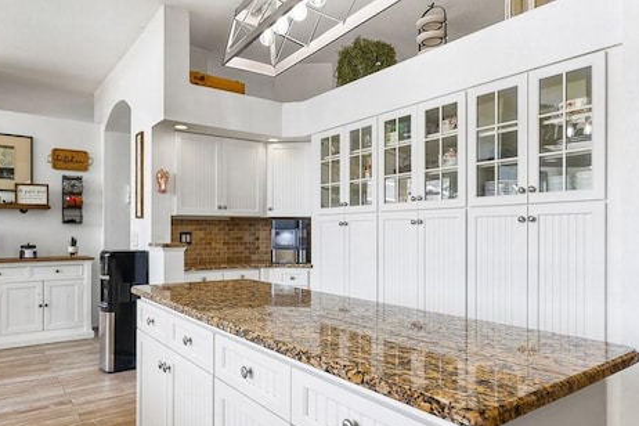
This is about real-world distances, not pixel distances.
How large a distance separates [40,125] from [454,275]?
187 inches

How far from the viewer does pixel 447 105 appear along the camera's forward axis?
3.18 metres

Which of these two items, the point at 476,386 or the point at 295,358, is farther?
the point at 295,358

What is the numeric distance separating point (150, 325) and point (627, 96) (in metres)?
2.56

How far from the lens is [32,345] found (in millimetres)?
4475

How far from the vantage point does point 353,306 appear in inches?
69.6

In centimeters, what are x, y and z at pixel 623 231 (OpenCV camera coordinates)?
(148, 9, 229)

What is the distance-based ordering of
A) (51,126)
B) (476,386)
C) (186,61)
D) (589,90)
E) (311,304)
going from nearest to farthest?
1. (476,386)
2. (311,304)
3. (589,90)
4. (186,61)
5. (51,126)

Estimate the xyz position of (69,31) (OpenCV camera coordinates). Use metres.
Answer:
(-2.32, -1.68, 4.08)

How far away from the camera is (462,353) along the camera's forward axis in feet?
3.67

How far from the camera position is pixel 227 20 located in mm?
4079

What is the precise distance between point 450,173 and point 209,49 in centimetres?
298

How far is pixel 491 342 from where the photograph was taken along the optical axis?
124 centimetres

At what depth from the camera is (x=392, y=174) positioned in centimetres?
360

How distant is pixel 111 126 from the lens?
5.26m

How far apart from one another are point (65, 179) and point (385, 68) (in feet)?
12.6

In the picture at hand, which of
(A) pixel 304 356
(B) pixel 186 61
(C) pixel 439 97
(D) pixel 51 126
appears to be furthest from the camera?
(D) pixel 51 126

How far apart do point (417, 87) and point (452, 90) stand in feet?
1.05

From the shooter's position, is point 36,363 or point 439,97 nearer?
point 439,97

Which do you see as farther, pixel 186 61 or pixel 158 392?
pixel 186 61

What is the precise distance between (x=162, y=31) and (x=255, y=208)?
184cm

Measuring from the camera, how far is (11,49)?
4386 millimetres

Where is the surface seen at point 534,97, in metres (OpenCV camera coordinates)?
(1.23, -0.66, 2.69)
